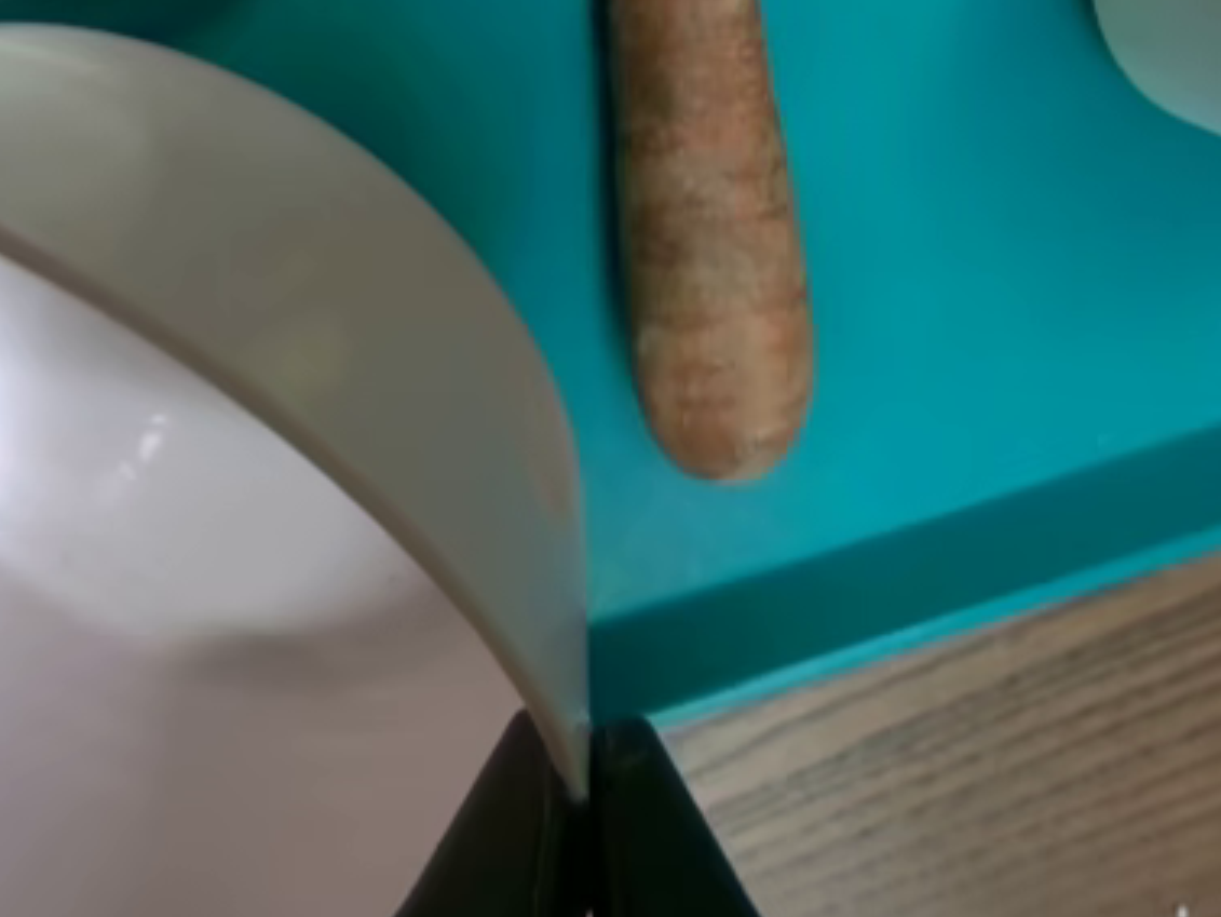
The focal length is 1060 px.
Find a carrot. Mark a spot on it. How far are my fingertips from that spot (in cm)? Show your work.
Where the fingertips would meet: at (572, 763), depth ≈ 9.5 cm
Carrot: at (714, 244), depth ≈ 14.3 cm
Ahead = object depth - fingertip depth = 14.3 - 9.5 = 4.8 cm
Right of the fingertips ≈ 1.9 cm
Down from the fingertips ≈ -5.4 cm
Total distance = √(ahead² + right² + down²) = √(4.8² + 1.9² + (-5.4)²) = 7.5 cm
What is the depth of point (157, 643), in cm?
14.9
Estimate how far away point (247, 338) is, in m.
0.069
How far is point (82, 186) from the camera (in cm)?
7.2
